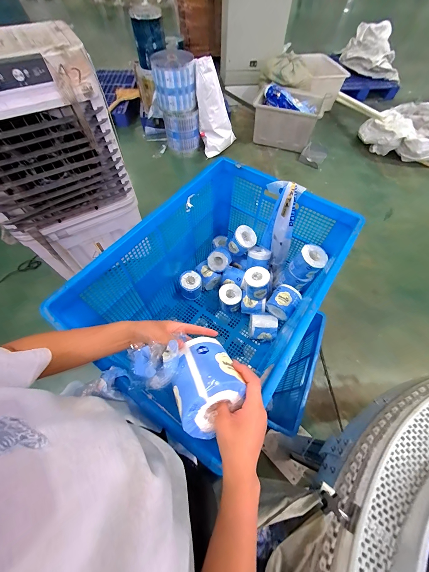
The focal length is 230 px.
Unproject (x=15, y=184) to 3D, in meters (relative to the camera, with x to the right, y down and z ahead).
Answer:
(-0.899, -0.460, 1.031)

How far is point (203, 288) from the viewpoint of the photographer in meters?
1.07

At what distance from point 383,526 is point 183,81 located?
3.06m

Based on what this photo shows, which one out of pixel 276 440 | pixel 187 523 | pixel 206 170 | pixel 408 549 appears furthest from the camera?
pixel 276 440

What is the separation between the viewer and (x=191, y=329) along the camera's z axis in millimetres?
446

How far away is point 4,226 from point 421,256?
2866 millimetres

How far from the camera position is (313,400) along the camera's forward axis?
1.42m

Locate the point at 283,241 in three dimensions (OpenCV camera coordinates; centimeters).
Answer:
(28.2, -18.2, 93.4)

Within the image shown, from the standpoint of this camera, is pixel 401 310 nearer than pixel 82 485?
No

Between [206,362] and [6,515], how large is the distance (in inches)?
8.97

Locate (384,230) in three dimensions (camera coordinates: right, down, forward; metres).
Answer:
(1.536, -0.504, 2.061)

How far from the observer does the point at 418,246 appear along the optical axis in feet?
6.43

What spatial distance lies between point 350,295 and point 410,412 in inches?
56.81

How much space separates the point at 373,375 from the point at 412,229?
1502 mm

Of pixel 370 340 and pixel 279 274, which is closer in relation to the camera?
pixel 279 274

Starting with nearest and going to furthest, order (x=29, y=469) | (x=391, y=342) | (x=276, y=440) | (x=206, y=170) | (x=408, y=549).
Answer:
(x=29, y=469), (x=408, y=549), (x=206, y=170), (x=276, y=440), (x=391, y=342)

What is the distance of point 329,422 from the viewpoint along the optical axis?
130.9 cm

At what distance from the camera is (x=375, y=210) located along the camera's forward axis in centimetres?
222.5

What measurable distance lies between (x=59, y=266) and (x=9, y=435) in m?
1.54

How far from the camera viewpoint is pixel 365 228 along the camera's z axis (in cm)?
209.8

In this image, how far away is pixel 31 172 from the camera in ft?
3.38

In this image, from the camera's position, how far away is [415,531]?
51.4 centimetres

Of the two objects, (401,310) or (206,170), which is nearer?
(206,170)
